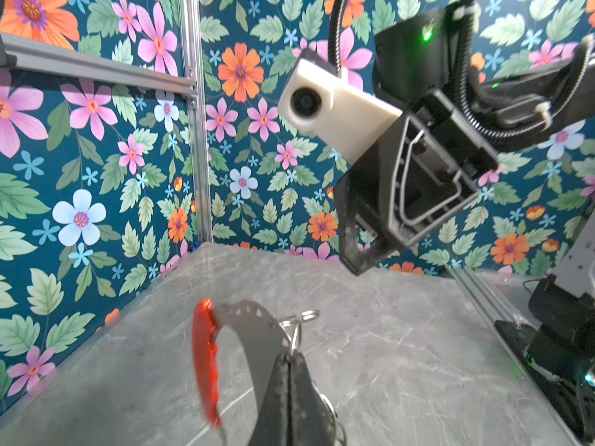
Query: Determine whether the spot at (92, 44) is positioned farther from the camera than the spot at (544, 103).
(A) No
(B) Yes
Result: (B) Yes
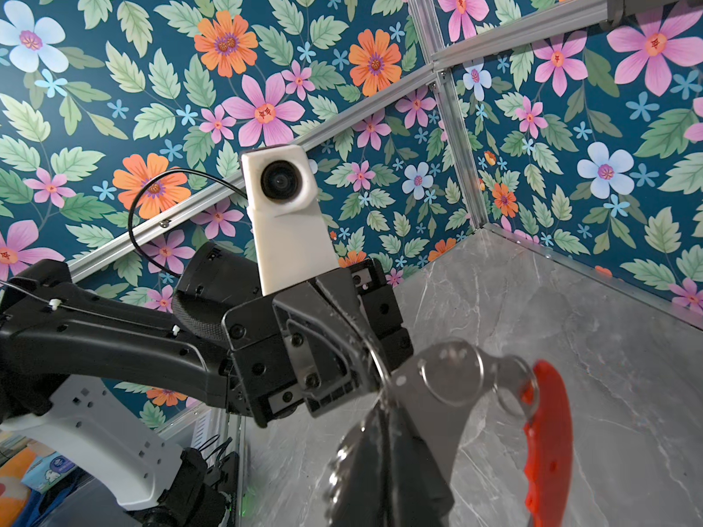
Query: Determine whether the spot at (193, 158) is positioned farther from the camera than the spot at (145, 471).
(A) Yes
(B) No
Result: (A) Yes
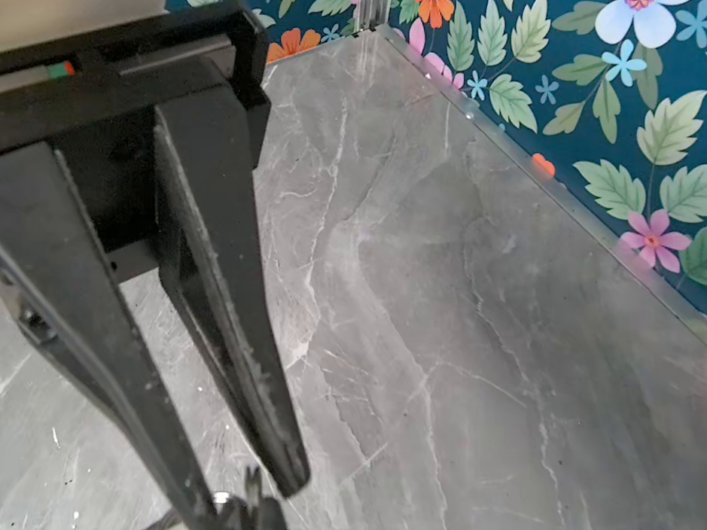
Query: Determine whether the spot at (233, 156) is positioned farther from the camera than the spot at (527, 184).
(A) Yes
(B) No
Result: (B) No
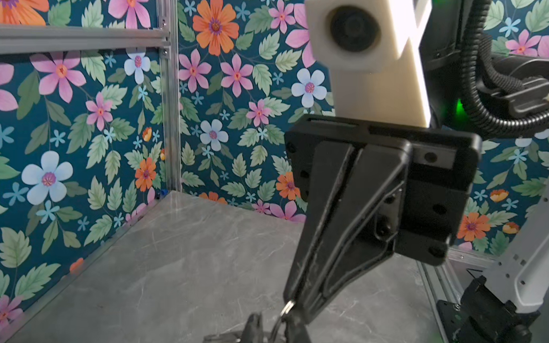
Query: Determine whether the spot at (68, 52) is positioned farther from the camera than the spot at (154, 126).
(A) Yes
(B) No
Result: (B) No
